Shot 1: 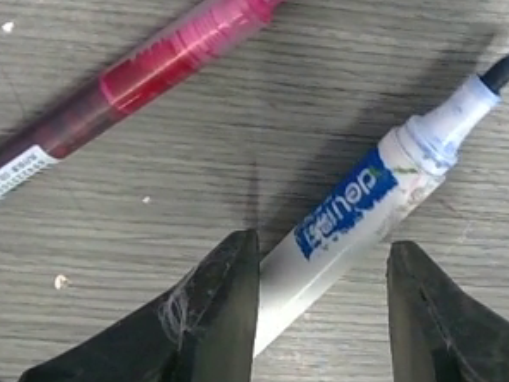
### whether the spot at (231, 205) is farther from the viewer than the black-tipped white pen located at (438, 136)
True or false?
true

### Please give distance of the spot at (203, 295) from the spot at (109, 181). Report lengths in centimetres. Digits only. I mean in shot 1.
5.2

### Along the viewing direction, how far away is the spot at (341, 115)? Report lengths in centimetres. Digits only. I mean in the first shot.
13.7

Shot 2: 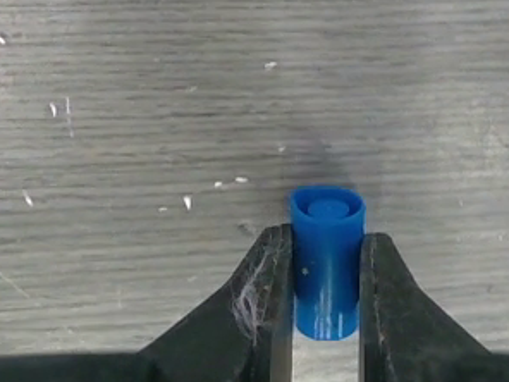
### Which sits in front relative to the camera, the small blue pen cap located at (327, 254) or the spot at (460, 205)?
small blue pen cap located at (327, 254)

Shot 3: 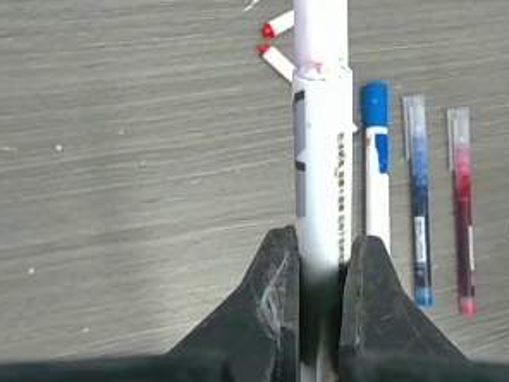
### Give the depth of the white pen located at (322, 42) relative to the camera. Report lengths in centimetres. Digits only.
10.2

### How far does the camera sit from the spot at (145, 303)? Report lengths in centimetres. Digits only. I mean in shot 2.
16.7

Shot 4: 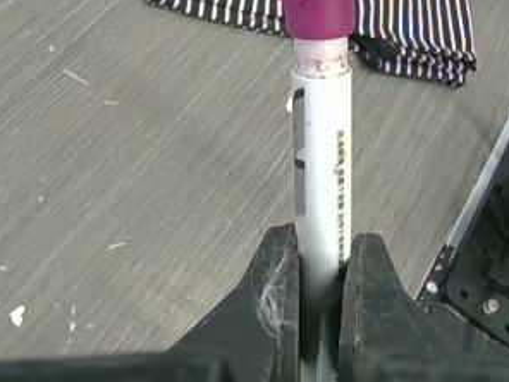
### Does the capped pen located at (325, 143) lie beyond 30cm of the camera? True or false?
false

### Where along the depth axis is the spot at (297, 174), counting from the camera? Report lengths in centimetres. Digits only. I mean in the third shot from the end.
15.2

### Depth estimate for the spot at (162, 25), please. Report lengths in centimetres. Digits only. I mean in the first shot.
12.8

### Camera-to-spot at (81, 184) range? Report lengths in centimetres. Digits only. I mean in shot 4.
41.2

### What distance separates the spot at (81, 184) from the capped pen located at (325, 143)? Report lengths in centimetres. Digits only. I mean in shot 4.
32.2

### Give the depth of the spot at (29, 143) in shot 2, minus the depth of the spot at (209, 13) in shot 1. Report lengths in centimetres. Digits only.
3.0

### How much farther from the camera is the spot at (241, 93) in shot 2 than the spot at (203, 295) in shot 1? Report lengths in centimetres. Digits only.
3.7

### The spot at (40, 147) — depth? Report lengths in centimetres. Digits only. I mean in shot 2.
14.9

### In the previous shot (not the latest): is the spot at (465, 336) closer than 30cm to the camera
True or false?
false

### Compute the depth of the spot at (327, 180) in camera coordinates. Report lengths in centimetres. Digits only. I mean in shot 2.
15.3

